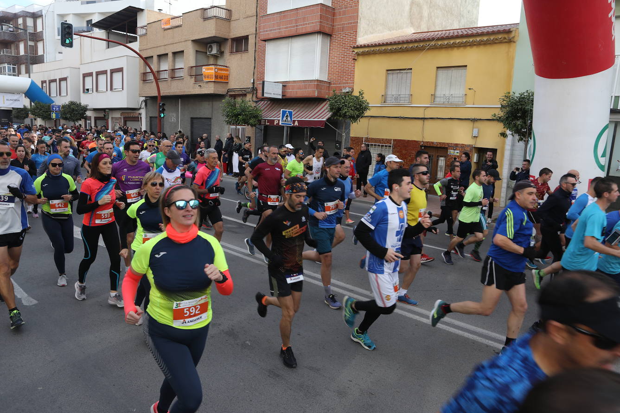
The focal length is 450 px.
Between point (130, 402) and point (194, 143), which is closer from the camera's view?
point (130, 402)

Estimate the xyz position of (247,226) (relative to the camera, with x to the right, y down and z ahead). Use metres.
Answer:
(-1.48, 0.47, 10.65)

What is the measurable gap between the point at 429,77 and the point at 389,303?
1554 cm

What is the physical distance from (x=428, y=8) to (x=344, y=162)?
21.2m

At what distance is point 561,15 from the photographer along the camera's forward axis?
864cm

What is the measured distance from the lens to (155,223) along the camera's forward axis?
4.73 m

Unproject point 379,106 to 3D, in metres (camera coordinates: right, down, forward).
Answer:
(3.09, -4.45, 20.02)

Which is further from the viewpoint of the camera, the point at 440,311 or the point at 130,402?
the point at 440,311

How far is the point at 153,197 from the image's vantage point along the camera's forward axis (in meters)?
4.80

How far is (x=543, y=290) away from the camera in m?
1.62

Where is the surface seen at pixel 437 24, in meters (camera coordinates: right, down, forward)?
(7.12, -10.17, 25.03)

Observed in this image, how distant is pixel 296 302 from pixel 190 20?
2841 cm

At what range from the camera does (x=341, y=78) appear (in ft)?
71.2

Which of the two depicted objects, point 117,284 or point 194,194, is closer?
point 194,194

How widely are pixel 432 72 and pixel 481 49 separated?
2.05 meters

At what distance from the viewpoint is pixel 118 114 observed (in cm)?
3845

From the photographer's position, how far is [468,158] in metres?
14.0

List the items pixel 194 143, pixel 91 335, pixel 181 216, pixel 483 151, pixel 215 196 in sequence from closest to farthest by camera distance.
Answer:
pixel 181 216 < pixel 91 335 < pixel 215 196 < pixel 483 151 < pixel 194 143

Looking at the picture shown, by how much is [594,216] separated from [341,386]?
122 inches

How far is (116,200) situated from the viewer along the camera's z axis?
575 centimetres

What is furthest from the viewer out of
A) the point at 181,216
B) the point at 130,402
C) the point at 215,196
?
the point at 215,196

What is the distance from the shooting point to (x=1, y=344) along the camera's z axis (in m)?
4.59

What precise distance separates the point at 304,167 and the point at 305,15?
45.3 feet
